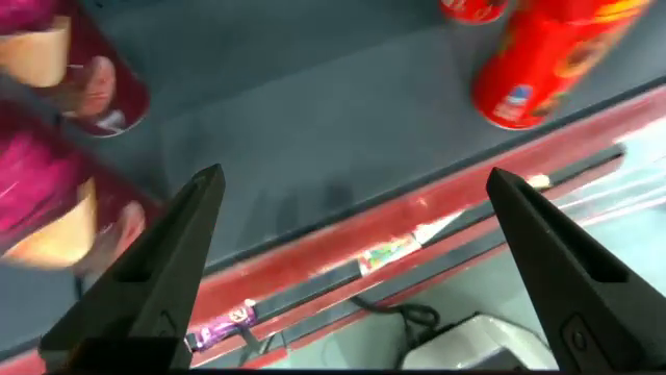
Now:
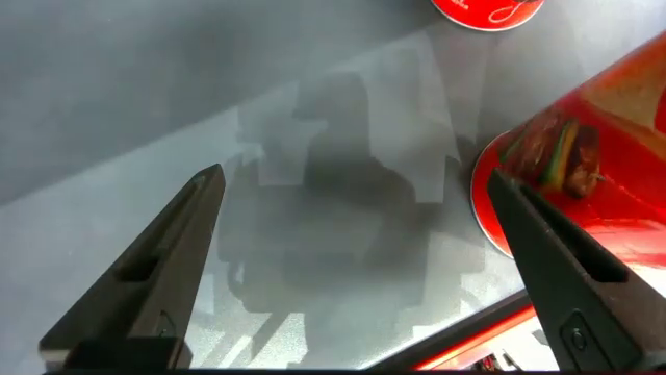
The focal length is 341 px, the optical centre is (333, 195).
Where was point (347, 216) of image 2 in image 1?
[407, 108]
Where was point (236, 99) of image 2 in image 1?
[342, 55]
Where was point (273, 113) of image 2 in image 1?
[363, 61]
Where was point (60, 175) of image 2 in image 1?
[245, 89]
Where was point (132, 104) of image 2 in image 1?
[284, 57]
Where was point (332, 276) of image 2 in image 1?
[400, 135]
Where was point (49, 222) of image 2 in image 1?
[240, 110]
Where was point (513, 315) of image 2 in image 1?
[505, 154]
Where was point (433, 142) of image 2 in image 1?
[453, 74]
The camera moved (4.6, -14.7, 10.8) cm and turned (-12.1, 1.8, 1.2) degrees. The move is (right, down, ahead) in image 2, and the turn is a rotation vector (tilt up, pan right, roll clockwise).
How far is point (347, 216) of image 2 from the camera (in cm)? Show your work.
In image 1: (407, 108)
Lens distortion: small
Without the rotation = (407, 108) rotated by (12.1, -1.8, -1.2) degrees = (399, 25)
Parallax in y = 25 − 216 = -191 px
Pixels from centre = 25 − 195 = -170 px
Depth = (focal length × move down − pixels from centre × move ahead) / parallax = (341 × (-14.7) − (-170) × 10.8) / (-191) = (-5012.7 − (-1836)) / (-191) = -3176.7 / (-191) = 16.6 cm
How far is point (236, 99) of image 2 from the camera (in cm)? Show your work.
In image 1: (342, 55)
Lens distortion: small
Without the rotation = (342, 55) rotated by (12.1, -1.8, -1.2) degrees = (328, -39)
Parallax in y = -39 − 99 = -138 px
Pixels from centre = -39 − 195 = -234 px
Depth = (focal length × move down − pixels from centre × move ahead) / parallax = (341 × (-14.7) − (-234) × 10.8) / (-138) = (-5012.7 − (-2527.2)) / (-138) = -2485.5 / (-138) = 18.0 cm
